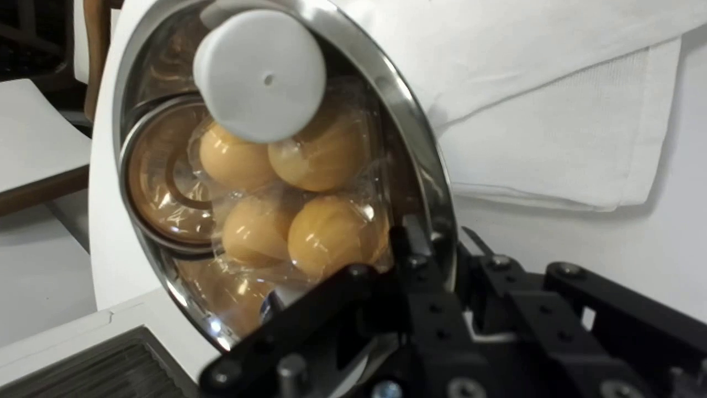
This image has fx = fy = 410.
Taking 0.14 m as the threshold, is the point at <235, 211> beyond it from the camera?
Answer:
Yes.
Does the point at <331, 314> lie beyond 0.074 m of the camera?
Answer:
Yes.
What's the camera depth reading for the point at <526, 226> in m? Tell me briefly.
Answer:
About 0.252 m from the camera.
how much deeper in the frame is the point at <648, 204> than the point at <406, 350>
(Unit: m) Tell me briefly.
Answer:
The point at <648, 204> is 0.125 m farther back.
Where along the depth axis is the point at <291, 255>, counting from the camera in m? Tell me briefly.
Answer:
Looks like 0.192 m.
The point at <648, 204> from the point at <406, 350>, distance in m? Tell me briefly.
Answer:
Estimated: 0.195 m.
